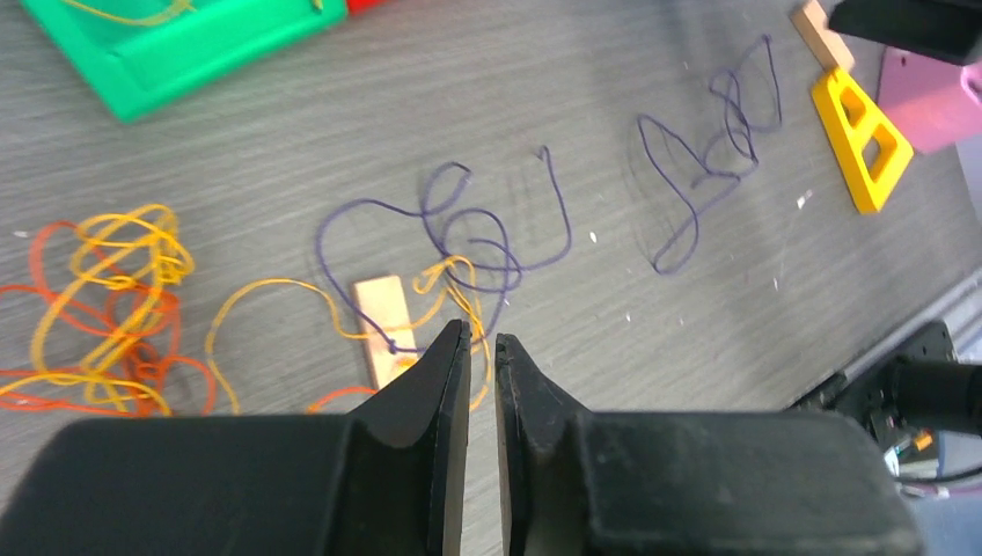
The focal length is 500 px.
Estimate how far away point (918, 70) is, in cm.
47.8
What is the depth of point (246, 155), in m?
0.260
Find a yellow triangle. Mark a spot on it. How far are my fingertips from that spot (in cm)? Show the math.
Where the fingertips would meet: at (480, 341), depth ≈ 14.9 cm
Yellow triangle: at (857, 124), depth ≈ 46.3 cm
Forward = object depth - fingertip depth = 46.3 - 14.9 = 31.4 cm
Right of the fingertips ≈ 34.6 cm
Down from the fingertips ≈ -16.3 cm
Distance = √(forward² + right² + down²) = √(31.4² + 34.6² + (-16.3)²) = 49.5 cm
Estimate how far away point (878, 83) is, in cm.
50.8
